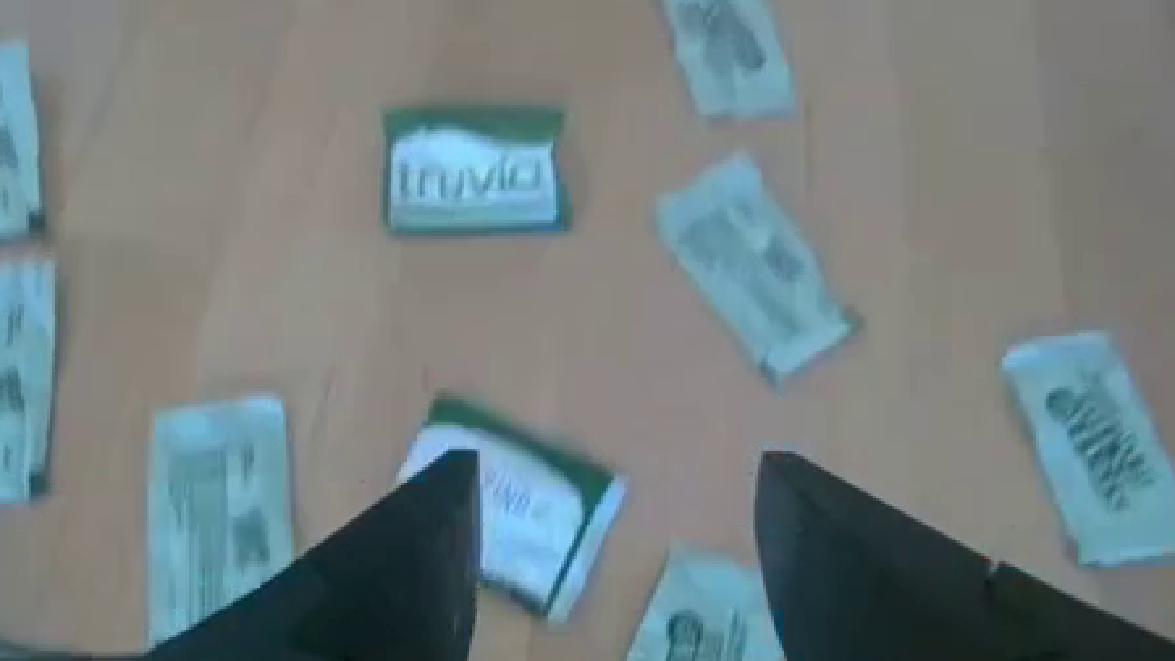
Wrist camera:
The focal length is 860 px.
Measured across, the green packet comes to 49 millimetres.
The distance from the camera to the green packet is 238 millimetres.
